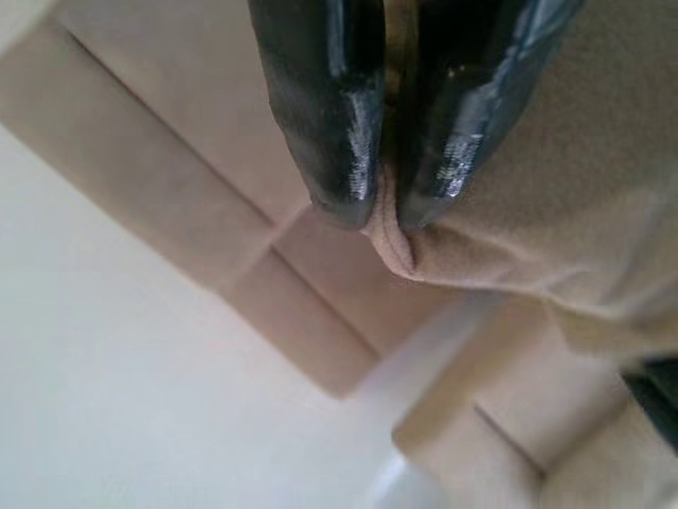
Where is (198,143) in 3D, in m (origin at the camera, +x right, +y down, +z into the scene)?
(-0.283, -0.230, 0.848)

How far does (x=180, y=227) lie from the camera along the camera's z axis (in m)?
0.863

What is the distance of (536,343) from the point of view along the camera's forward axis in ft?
2.938

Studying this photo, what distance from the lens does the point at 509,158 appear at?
9.4 cm

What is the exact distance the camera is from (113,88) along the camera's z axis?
83.6cm

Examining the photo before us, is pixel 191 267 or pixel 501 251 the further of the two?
pixel 191 267

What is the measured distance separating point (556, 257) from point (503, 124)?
5.5cm

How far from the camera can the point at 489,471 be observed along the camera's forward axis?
0.931 metres

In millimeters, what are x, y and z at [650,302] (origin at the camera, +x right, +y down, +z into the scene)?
(93, 13, 125)

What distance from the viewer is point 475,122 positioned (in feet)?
0.198

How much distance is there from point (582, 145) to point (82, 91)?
98.3 cm

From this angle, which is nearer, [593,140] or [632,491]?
[593,140]

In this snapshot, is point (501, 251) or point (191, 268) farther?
point (191, 268)

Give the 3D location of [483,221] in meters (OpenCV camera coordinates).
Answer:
(0.034, -0.009, 0.100)

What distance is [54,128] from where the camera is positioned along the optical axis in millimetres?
847

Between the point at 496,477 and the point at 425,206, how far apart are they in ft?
3.419

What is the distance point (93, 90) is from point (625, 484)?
1.336m

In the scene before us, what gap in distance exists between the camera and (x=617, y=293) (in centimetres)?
11.9

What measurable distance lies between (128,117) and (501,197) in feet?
3.001

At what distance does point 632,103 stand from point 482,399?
931 mm

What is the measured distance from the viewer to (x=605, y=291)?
117mm
